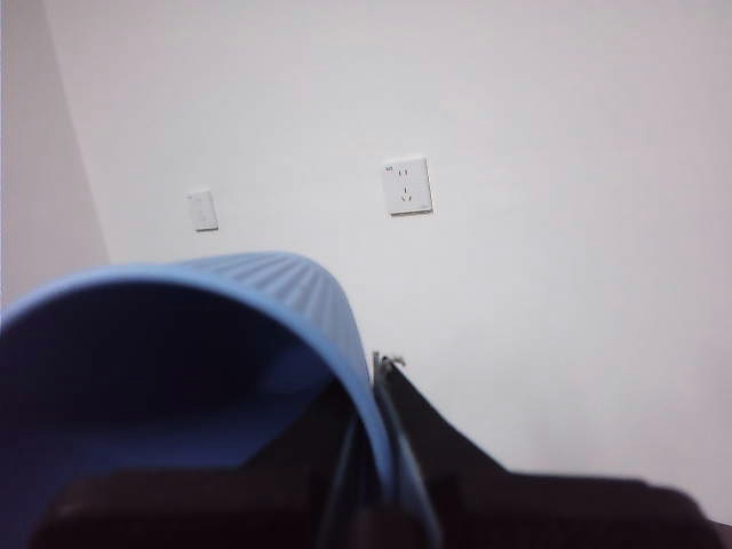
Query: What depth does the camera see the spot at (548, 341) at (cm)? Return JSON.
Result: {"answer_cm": 85.1}
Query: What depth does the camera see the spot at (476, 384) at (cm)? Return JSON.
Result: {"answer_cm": 92.3}
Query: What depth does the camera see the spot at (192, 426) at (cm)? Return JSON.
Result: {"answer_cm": 16.5}
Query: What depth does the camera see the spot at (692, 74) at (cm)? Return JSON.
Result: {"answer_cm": 66.6}
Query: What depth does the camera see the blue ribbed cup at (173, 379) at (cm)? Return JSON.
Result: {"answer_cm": 17.0}
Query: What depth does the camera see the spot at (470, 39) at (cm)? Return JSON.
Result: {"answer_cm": 79.1}
